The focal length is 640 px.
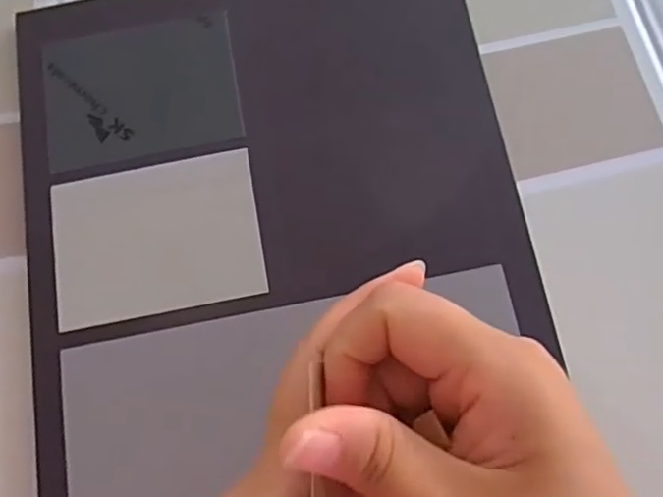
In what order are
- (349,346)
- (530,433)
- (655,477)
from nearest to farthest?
(530,433), (349,346), (655,477)

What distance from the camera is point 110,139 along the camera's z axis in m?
0.353

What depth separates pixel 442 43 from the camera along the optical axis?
0.352 meters

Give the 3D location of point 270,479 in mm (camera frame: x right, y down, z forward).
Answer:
(-18, 66, 192)

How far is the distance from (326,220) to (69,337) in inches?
5.74

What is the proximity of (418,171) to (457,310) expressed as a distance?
0.170 meters

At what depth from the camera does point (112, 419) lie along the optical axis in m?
0.326

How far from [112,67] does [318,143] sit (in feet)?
0.421

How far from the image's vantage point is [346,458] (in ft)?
0.570

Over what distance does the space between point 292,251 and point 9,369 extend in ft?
0.510

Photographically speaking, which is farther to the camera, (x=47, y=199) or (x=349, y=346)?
(x=47, y=199)

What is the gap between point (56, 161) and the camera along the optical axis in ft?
1.152

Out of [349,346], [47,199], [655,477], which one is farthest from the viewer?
[47,199]

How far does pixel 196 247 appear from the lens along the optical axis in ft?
1.111

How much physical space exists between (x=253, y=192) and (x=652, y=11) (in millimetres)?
270

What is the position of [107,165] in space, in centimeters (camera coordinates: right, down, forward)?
(-12.4, -4.6, 35.0)

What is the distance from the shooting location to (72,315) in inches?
13.24

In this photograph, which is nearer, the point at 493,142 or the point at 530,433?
the point at 530,433

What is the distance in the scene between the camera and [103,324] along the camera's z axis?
1.097 feet

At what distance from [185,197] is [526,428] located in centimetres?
22.9

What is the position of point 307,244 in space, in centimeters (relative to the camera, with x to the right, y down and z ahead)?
(-1.3, -0.3, 33.9)

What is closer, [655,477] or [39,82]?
[655,477]

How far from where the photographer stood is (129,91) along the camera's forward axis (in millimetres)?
357
